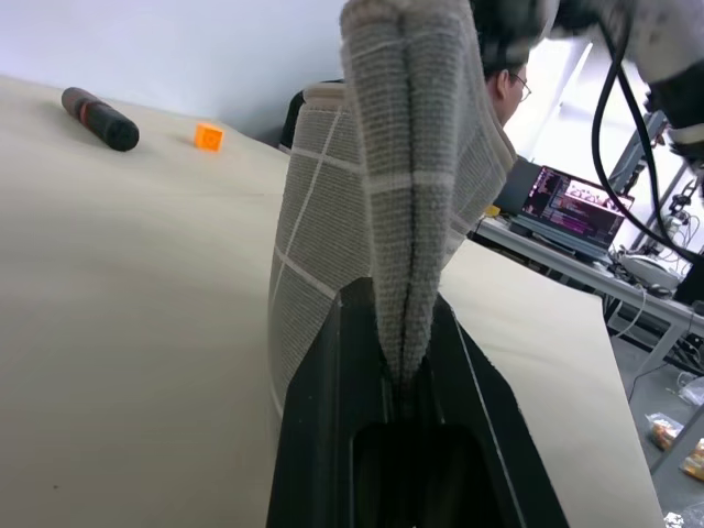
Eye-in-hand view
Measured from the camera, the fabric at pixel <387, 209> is 0.063 metres away.
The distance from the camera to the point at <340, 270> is 0.130 metres.
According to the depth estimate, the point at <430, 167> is 0.062 metres from the camera.
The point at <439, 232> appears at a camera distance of 0.063 metres.
